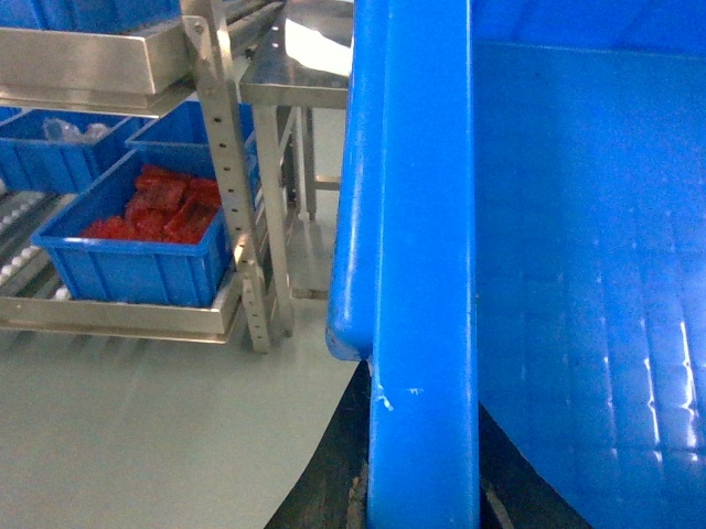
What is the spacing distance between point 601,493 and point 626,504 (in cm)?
1.1

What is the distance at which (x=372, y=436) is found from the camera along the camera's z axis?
63 millimetres

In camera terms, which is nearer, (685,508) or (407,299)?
(407,299)

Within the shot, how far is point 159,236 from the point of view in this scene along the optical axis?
43.17 inches

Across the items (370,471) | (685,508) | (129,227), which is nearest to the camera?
(370,471)

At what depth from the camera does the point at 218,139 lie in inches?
33.59

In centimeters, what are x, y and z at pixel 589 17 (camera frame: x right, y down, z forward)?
(13.4, -15.3, 26.1)

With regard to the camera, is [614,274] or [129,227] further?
[129,227]

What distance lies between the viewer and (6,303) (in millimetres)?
992

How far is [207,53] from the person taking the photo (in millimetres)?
727

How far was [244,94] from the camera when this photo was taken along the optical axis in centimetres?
84.6

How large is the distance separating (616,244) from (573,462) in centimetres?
11.8

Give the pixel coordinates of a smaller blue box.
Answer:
(132, 258)

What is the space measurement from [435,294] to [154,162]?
1403 millimetres

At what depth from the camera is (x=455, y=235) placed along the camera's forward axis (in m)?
0.070

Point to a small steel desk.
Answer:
(290,84)

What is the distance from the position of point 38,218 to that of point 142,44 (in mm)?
947

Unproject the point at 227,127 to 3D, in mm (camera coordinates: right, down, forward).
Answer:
(-255, -279, 836)

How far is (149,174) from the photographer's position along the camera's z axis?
4.115ft
